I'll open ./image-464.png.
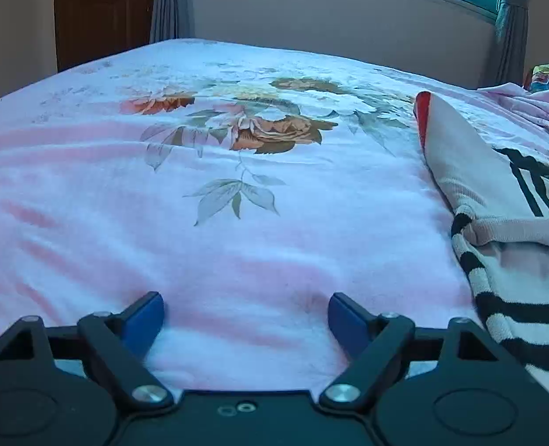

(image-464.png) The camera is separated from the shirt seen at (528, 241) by 185 mm.
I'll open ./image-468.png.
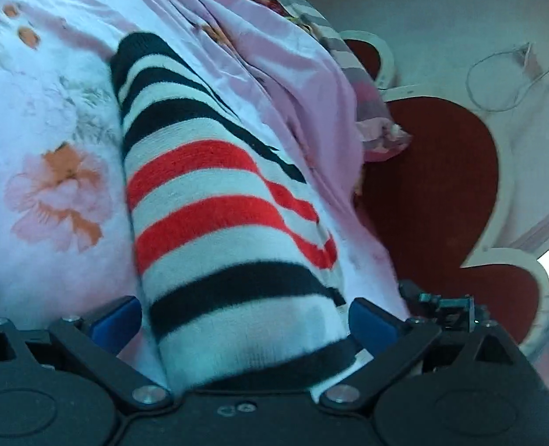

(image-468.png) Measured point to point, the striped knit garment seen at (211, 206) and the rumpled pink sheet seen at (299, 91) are 533 mm apart.
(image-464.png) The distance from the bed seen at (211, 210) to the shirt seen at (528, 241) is 223 mm.
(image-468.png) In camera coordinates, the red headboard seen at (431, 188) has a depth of 998 mm.
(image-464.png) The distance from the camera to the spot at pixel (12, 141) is 251 mm.
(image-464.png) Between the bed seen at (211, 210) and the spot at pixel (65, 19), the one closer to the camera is the bed seen at (211, 210).
